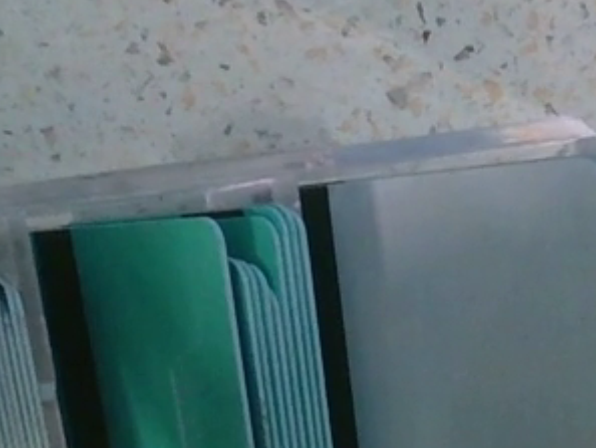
**Estimate the distance from the camera to the spot at pixel 574,328. (Unit: cm) A rough figure will do.**
8

**Does the spot at pixel 75,276 appear deeper in the image than the spot at pixel 540,288? True or false?**
true

**how far away is the spot at pixel 259,404 from the spot at pixel 75,276
(Unit: cm) A rough figure will do.**
3

**Find the distance between the spot at pixel 259,404 and the camera. (Unit: cm) A rough figure will do.**
9

**Estimate depth: the spot at pixel 534,183. (Unit: cm) A rough figure will do.**
8

**Tell me whether the spot at pixel 346,390 is closer to the camera than the spot at pixel 588,39. True or false?**
true

